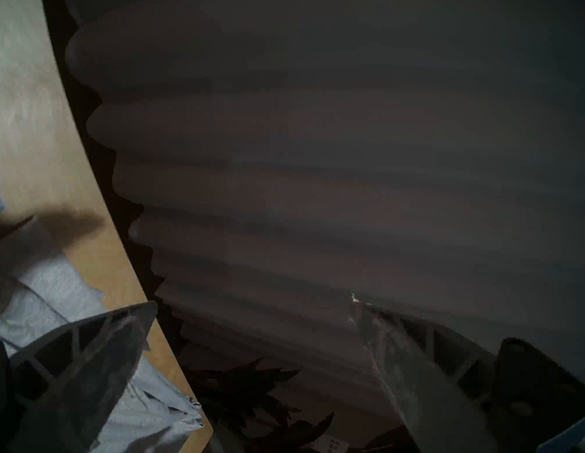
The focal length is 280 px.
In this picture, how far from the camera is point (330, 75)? approximately 602 millimetres
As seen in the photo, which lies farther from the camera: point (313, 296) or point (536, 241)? point (313, 296)
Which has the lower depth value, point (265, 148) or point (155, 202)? point (265, 148)
